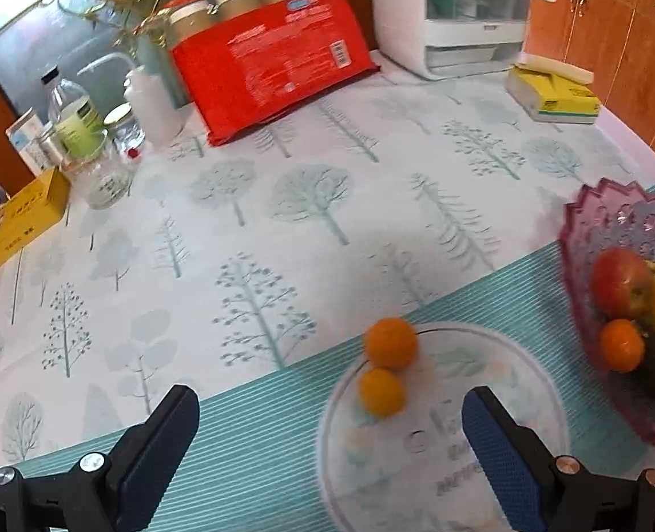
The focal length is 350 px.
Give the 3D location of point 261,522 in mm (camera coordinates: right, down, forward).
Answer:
(-49, 187, 205)

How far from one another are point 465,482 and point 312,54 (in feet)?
1.717

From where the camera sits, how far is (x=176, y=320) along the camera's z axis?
30.9cm

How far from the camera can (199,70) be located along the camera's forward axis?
1.211ft

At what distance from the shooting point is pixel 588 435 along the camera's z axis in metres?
0.206

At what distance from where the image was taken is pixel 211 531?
0.663 feet

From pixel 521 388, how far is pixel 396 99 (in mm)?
418

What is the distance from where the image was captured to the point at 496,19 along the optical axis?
1.336ft

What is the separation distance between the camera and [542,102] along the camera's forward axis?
401 millimetres

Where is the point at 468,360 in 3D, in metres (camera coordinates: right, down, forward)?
(0.114, 0.074, 0.260)

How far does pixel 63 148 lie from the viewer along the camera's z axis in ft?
1.402

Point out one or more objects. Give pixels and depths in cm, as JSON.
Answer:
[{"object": "tablecloth", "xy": [272, 227], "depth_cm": 35.7}]

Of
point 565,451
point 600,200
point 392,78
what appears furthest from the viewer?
point 392,78

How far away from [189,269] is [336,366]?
0.590ft

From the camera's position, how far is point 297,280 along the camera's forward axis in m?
0.319

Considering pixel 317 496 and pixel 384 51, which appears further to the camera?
pixel 384 51

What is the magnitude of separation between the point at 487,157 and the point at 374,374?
30.8 centimetres

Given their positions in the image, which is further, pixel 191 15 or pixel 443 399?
pixel 191 15
